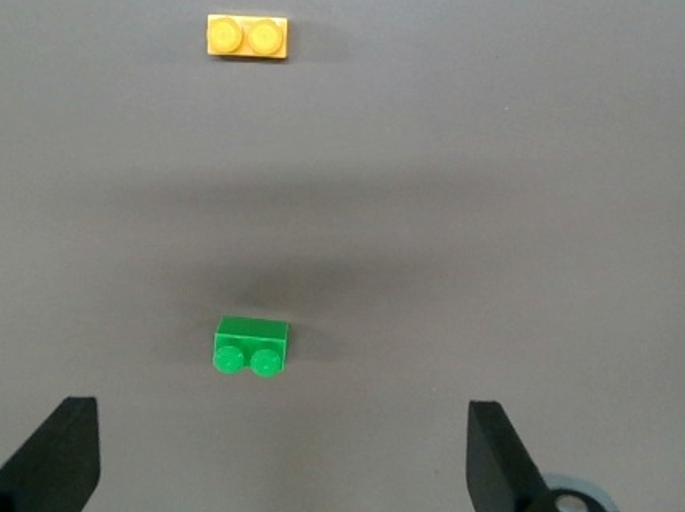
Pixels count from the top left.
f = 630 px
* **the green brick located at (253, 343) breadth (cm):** 4.3
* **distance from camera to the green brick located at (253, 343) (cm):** 54.4
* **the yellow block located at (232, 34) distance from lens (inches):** 19.1
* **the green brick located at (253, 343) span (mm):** 62
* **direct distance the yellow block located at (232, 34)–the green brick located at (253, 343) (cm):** 26.3
